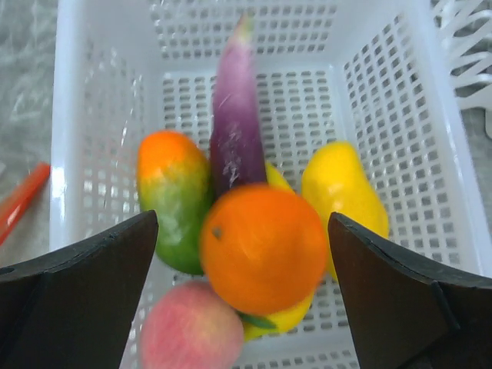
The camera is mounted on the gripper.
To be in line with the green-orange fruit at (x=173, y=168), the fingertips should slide 5 cm left.
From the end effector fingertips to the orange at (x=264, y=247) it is 3 cm.
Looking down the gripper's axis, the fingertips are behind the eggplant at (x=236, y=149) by 8 cm.
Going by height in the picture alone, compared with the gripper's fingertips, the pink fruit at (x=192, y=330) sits lower.
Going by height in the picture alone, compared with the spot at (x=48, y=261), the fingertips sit higher.
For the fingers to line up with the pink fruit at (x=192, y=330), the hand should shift 3 cm left.
